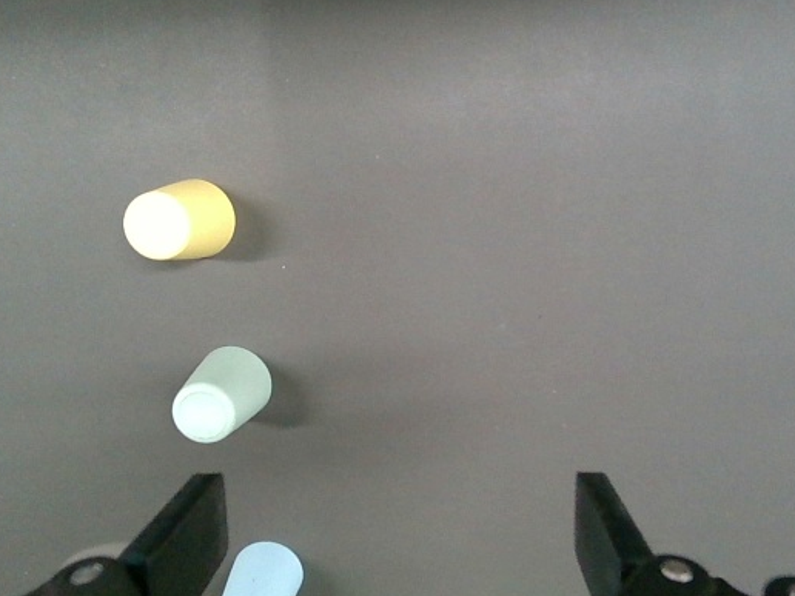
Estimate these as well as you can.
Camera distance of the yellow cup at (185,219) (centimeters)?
About 49.6 centimeters
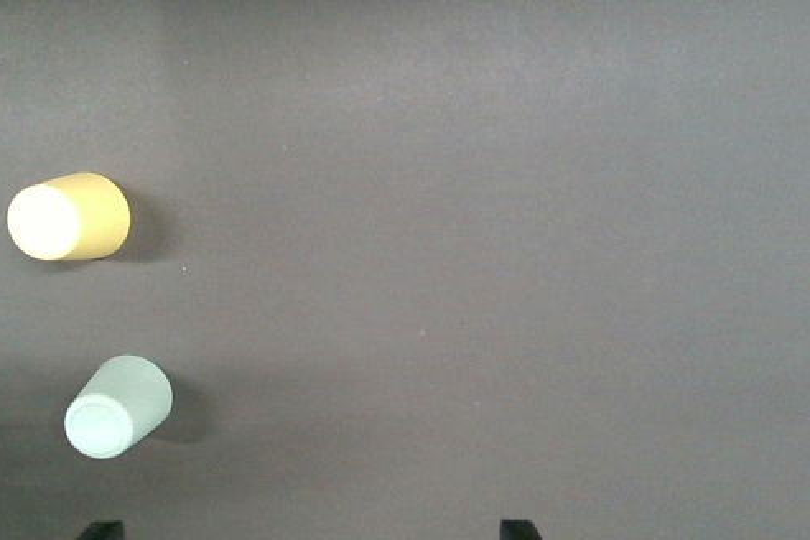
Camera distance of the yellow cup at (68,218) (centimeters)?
About 47.9 centimeters
